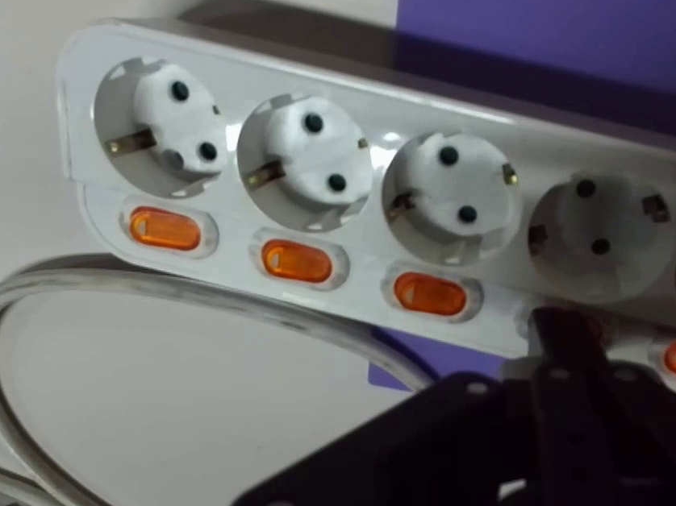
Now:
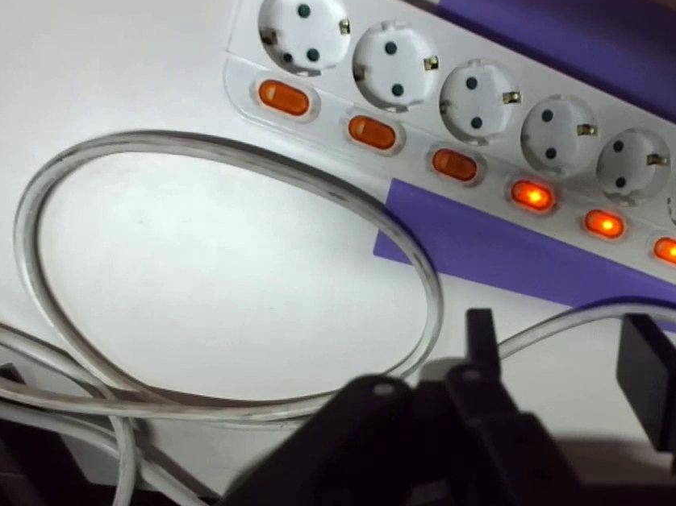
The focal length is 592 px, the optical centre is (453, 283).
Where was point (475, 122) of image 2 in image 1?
[466, 214]
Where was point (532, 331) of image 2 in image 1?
hidden
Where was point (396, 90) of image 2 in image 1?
[336, 183]
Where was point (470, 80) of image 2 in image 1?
[446, 152]
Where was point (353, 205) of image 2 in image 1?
[319, 335]
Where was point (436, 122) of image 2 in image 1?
[385, 235]
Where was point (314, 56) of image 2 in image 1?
[210, 153]
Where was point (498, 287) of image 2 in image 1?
hidden
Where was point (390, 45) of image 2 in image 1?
[312, 119]
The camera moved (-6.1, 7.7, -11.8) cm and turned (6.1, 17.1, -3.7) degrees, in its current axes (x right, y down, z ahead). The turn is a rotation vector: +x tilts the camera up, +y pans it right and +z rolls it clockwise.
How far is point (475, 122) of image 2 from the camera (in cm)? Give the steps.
In image 1: (466, 214)
Lens distortion: small
Corrected for the turn = (466, 214) rotated by (-6.1, -17.1, 3.7) degrees = (288, 271)
Disparity in x = 288 - 475 = -187 px
Pixels from centre = 288 - 453 = -165 px
Depth = (focal length * move right - pixels from centre * move ahead) / disparity = (592 * (-6.1) - (-165) * (-11.8)) / (-187) = (-3611.2 - 1947) / (-187) = -5558.2 / (-187) = 29.7 cm
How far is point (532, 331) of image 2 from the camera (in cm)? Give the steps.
In image 1: hidden, so can't triangulate
Depth: about 35.8 cm
